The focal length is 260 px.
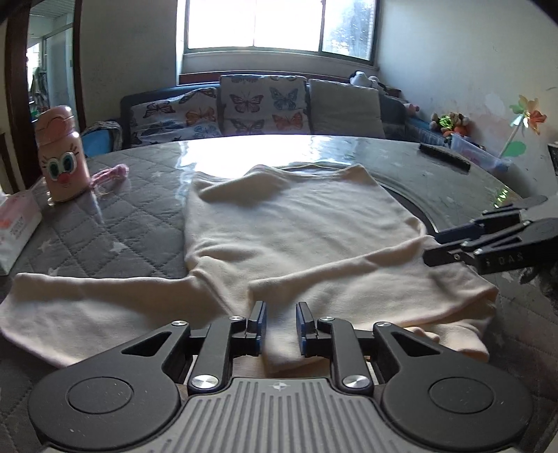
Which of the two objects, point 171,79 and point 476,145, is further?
point 171,79

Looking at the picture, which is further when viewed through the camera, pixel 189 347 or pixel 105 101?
pixel 105 101

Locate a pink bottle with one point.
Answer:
(61,153)

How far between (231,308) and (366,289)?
0.109 metres

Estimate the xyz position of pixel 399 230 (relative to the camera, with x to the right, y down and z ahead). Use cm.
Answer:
(14.6, -1.7, 29.6)

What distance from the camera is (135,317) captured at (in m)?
0.175

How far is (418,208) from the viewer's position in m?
0.353

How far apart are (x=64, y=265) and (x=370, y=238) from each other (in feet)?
1.134

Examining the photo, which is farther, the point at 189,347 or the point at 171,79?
the point at 171,79

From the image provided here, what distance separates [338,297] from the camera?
19.5 centimetres

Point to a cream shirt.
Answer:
(296, 237)

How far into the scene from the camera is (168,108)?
56.16 inches

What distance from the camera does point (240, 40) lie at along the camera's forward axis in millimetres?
2001

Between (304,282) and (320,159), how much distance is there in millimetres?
329

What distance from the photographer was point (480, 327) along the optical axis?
0.166 meters

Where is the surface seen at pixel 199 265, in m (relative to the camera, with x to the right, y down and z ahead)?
(-0.066, 0.017, 0.202)

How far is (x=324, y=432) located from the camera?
0.042 metres

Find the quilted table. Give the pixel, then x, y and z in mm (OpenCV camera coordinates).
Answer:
(122,223), at (-193, -26, 273)

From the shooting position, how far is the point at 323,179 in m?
0.391

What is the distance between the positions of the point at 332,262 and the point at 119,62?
2.113 m
